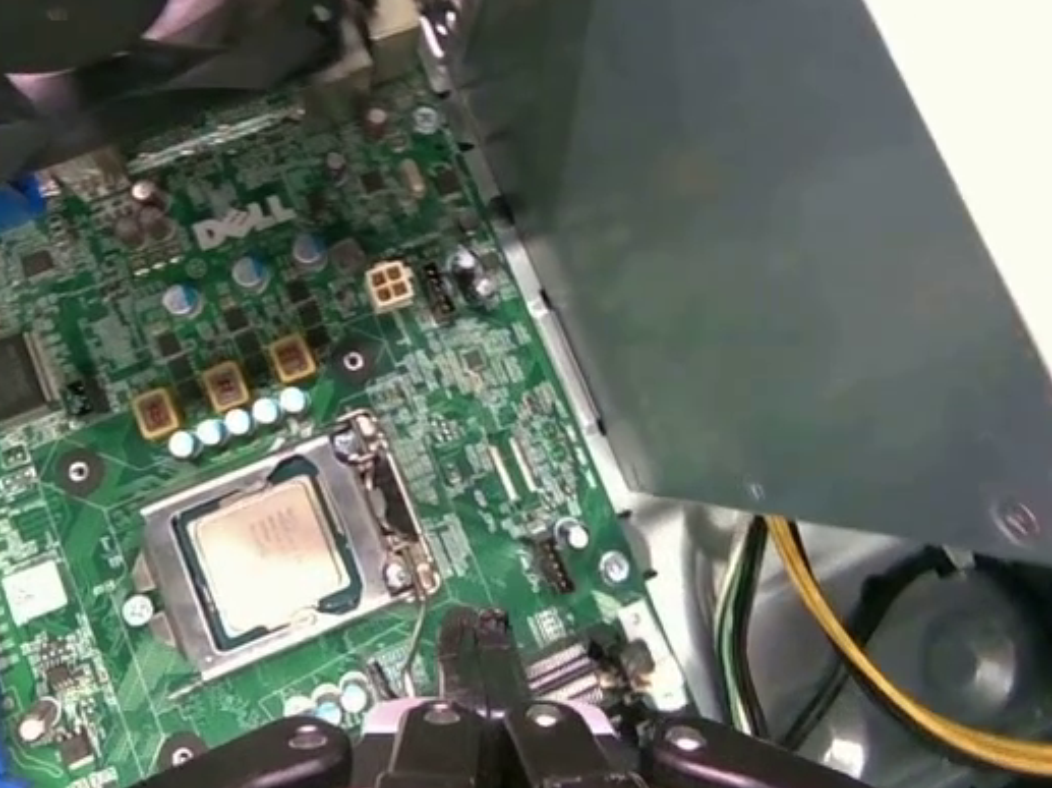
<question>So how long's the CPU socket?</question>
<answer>approximately 67mm</answer>
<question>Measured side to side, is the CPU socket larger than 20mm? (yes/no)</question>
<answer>yes</answer>
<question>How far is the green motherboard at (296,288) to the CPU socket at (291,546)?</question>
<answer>approximately 67mm</answer>
